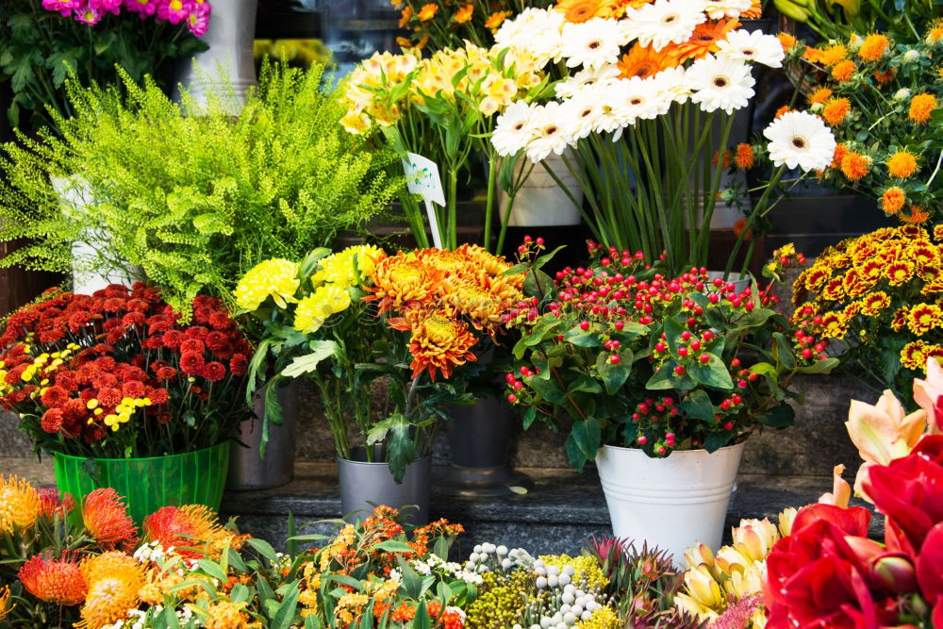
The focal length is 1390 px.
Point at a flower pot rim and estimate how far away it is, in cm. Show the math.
Location: (138, 458)
Opposite edges: (55, 456), (228, 443)
Span in the image = sqrt((228 - 55)^2 + (456 - 443)^2) = 173 px
Physical span ≈ 27.5 cm
Depth = focal length * physical span / span in the image = 1390 * 27.5 / 173 = 221.0 cm
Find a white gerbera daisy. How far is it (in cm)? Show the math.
Location: (800, 141)
Opposite edges: (765, 129), (834, 153)
Span in the image = sqrt((834 - 765)^2 + (153 - 129)^2) = 73 px
Physical span ≈ 10.8 cm
Depth = focal length * physical span / span in the image = 1390 * 10.8 / 73 = 205.6 cm
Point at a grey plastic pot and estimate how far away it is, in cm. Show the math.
Location: (274, 449)
Opposite edges: (245, 490), (296, 381)
Span in the image = sqrt((296 - 245)^2 + (490 - 381)^2) = 120 px
Physical span ≈ 21.5 cm
Depth = focal length * physical span / span in the image = 1390 * 21.5 / 120 = 249.0 cm
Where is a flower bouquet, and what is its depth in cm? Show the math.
Location: (659, 381)
Opposite edges: (515, 355), (792, 409)
Span in the image = sqrt((792 - 515)^2 + (409 - 355)^2) = 282 px
Physical span ≈ 42.0 cm
Depth = focal length * physical span / span in the image = 1390 * 42.0 / 282 = 207.0 cm
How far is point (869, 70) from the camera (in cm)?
224.7
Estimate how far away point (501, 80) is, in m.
2.226
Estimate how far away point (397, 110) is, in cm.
229.3
